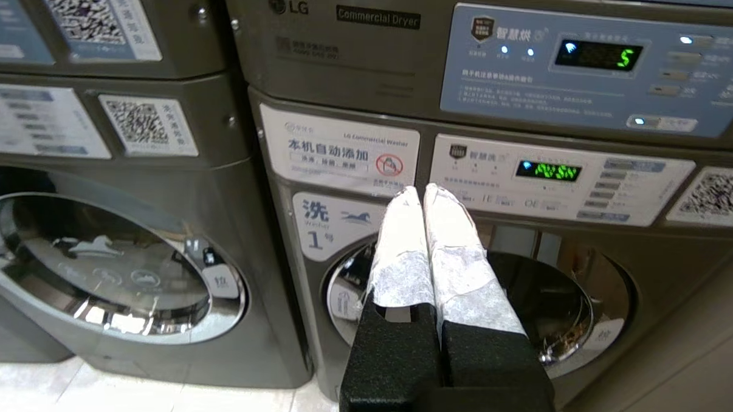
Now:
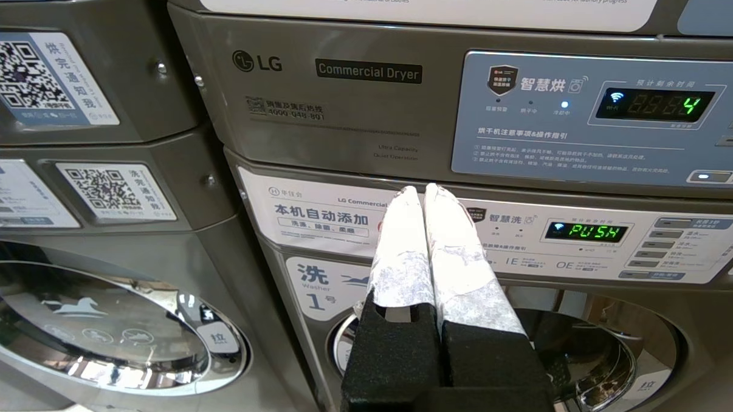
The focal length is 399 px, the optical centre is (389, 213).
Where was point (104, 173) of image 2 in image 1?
[141, 107]
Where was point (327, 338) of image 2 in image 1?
[322, 281]
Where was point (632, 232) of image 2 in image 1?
[586, 172]
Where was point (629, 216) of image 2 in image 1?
[583, 157]
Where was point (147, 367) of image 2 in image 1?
[149, 316]
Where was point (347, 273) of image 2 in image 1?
[346, 209]
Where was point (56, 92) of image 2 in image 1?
[111, 27]
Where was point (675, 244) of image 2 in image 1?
[621, 186]
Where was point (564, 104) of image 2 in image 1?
[530, 51]
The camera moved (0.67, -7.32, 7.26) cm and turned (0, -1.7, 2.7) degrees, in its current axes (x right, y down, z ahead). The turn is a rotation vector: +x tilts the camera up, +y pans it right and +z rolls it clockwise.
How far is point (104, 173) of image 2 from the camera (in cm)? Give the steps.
In image 1: (141, 107)
Lens distortion: small
With the camera's turn undone = (141, 107) rotated by (0, 1.7, -2.7) degrees = (153, 120)
Shift in y = 120 − 173 = -53 px
Pixels from centre = 120 − 213 = -93 px
Depth = (focal length × move down − pixels from centre × move ahead) ÷ shift = (399 × (-7.32) − (-93) × 7.26) ÷ (-53) = (-2920.68 − (-675.18)) ÷ (-53) = -2245.5 ÷ (-53) = 42.4 cm
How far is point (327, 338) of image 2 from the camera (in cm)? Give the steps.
In image 1: (322, 281)
Lens distortion: small
With the camera's turn undone = (322, 281) rotated by (0, 1.7, -2.7) degrees = (337, 283)
Shift in y = 283 − 338 = -55 px
Pixels from centre = 283 − 213 = 70 px
Depth = (focal length × move down − pixels from centre × move ahead) ÷ shift = (399 × (-7.32) − 70 × 7.26) ÷ (-55) = (-2920.68 − 508.2) ÷ (-55) = -3428.88 ÷ (-55) = 62.3 cm
